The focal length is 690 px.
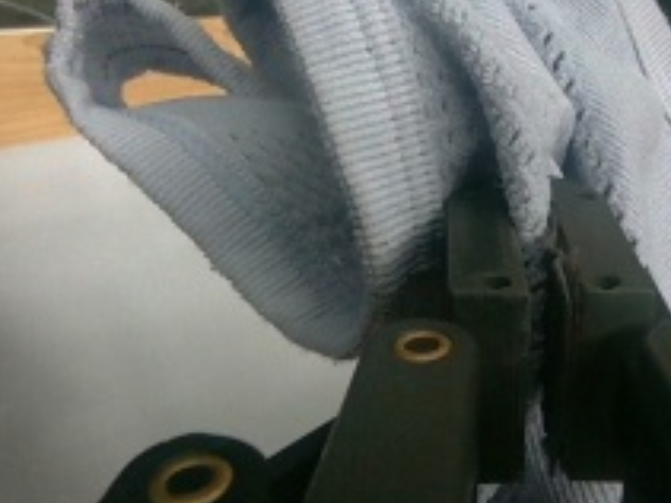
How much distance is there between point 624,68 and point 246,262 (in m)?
0.079

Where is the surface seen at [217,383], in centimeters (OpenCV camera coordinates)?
(-4.7, 5.5, 30.4)

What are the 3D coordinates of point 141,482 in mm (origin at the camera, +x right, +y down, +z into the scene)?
(-16, 19, 62)

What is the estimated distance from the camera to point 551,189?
0.340 feet

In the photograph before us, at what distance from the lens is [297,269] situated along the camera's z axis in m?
0.118

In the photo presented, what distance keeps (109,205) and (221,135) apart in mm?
236

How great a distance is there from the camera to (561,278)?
8.4 centimetres

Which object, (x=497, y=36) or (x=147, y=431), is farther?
(x=147, y=431)

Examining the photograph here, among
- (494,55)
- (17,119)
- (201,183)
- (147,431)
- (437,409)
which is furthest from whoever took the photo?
(17,119)

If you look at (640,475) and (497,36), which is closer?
(640,475)

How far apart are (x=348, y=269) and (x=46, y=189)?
0.258 m

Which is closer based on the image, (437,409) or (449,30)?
(437,409)

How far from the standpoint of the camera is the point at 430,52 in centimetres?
9.7

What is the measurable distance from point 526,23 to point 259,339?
0.229 m

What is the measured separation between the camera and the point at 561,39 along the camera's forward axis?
11.2 cm

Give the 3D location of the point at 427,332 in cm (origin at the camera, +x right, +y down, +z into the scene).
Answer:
(1.0, 0.9, 7.4)

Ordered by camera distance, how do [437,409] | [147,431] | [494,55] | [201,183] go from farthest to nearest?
[147,431] > [201,183] > [494,55] > [437,409]

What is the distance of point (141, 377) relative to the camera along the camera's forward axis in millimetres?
299

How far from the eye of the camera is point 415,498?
5.4cm

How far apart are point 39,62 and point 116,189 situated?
11.9cm

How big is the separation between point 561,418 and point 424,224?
0.109 ft

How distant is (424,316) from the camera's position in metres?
0.086

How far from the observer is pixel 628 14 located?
12.7cm
